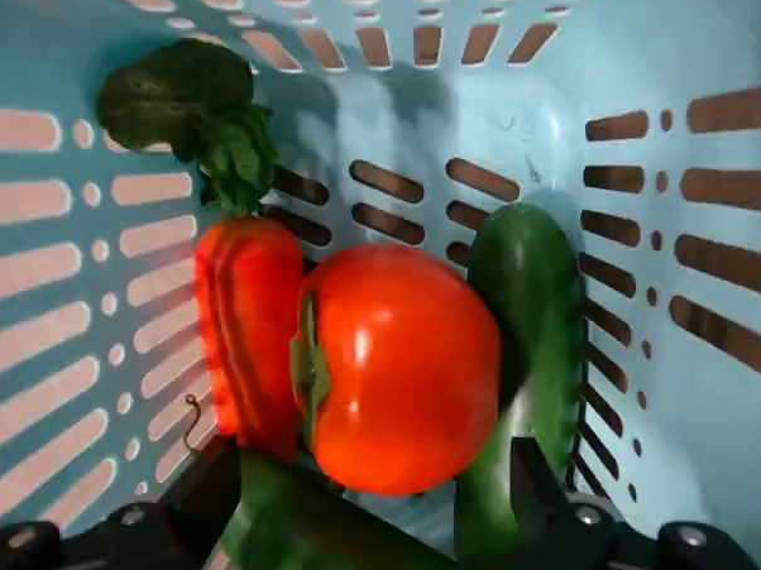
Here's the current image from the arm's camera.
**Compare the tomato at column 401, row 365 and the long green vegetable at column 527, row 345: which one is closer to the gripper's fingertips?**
the tomato

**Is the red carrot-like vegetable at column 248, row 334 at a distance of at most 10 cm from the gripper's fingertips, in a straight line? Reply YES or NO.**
YES

